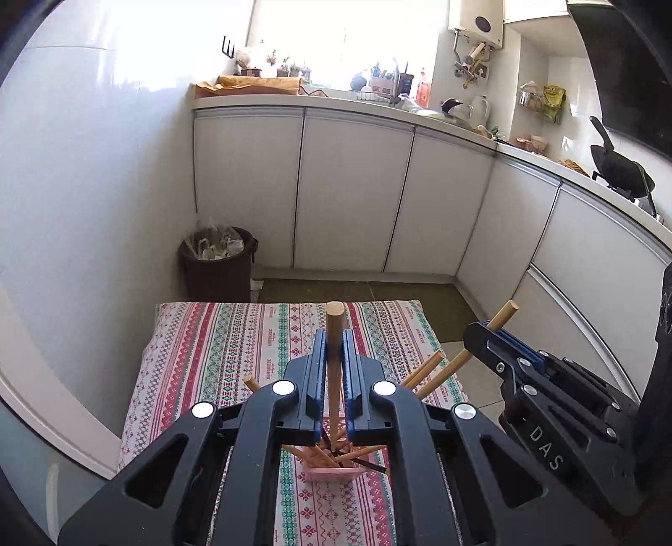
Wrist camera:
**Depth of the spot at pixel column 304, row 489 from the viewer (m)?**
0.258

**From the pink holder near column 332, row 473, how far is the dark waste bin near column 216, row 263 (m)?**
0.663

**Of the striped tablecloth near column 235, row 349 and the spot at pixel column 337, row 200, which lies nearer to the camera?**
striped tablecloth near column 235, row 349

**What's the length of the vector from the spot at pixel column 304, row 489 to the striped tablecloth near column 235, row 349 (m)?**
0.274

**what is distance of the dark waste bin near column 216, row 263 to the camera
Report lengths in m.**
0.719

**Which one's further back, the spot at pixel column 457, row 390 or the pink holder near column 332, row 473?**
spot at pixel column 457, row 390

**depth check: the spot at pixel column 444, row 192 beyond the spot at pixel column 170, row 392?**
Yes

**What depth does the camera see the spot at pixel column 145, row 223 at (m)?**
0.524

